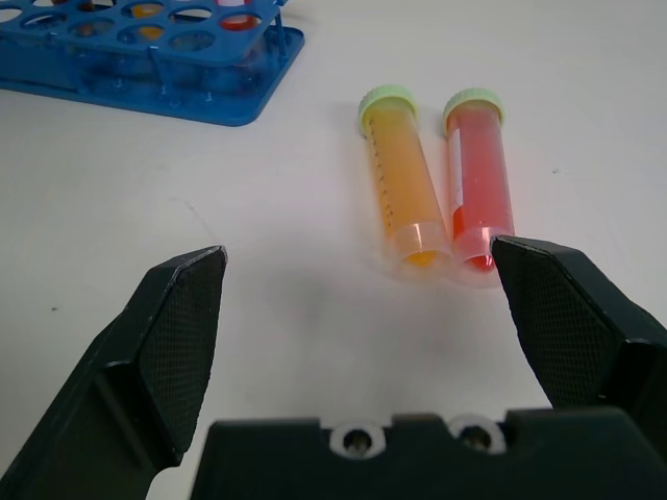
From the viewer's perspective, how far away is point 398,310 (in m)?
0.178

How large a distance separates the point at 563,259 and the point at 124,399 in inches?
3.10

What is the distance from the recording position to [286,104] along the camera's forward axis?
0.898ft

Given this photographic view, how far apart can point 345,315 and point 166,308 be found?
0.115 metres

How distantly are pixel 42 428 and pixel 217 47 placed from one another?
0.799 feet

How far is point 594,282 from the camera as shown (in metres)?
0.070

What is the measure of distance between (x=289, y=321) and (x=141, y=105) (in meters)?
0.187

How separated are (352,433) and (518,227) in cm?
17.9

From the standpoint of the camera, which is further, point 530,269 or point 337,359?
point 337,359

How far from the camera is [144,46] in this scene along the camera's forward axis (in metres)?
0.244

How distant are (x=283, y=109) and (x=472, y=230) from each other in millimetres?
153

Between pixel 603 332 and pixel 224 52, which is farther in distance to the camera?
pixel 224 52

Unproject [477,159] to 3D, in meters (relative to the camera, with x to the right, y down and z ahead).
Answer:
(0.073, -0.044, 0.205)

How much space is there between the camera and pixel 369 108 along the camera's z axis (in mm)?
236

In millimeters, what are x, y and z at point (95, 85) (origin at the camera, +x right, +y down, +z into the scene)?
(-156, -107, 271)

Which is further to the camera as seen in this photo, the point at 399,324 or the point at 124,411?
the point at 399,324

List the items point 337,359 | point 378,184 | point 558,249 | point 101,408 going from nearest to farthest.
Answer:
point 101,408 → point 558,249 → point 337,359 → point 378,184

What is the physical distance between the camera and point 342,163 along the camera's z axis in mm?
238

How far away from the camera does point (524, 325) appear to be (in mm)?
88

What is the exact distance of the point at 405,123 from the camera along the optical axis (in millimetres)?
226

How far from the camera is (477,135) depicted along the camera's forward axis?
21.7 centimetres

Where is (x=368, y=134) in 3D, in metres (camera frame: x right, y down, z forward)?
(0.021, -0.064, 0.233)

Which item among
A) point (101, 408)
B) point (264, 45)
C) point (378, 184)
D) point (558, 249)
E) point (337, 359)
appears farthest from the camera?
point (264, 45)
